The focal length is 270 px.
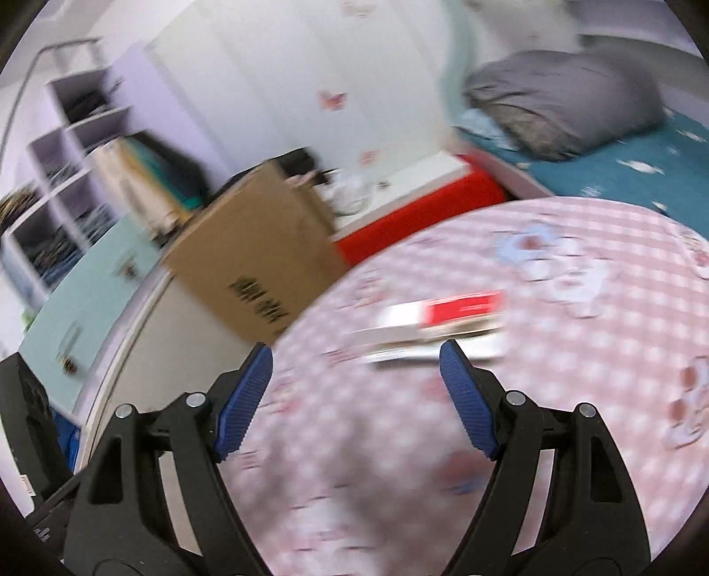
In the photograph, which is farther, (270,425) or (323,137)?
(323,137)

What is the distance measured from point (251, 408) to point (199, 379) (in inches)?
35.16

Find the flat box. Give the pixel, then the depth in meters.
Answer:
(443, 319), 0.217 meters

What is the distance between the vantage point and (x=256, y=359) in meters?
0.098

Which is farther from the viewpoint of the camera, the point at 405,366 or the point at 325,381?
the point at 325,381

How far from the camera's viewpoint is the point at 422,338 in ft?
0.708

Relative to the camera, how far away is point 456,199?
1095mm

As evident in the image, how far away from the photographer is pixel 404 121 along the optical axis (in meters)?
1.205

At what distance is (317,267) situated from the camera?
2.900 ft

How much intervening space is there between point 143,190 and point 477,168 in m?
1.431

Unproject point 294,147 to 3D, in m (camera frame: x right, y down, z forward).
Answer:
(-0.308, -0.628, 1.258)

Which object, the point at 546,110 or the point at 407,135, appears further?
the point at 407,135

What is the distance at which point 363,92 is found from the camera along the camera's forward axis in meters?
1.110

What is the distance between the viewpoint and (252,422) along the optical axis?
0.238 metres

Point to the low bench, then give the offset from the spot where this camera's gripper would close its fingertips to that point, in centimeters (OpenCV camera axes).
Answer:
(421, 195), offset (28.1, -36.6, 99.5)

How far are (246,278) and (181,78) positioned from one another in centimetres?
117.1

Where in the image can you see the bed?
(621, 169)

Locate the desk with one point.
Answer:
(598,355)

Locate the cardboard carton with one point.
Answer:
(262, 262)

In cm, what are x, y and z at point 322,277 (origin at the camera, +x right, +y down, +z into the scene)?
(-11.0, 1.6, 89.4)

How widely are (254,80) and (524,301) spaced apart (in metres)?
1.412

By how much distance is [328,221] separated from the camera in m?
1.197
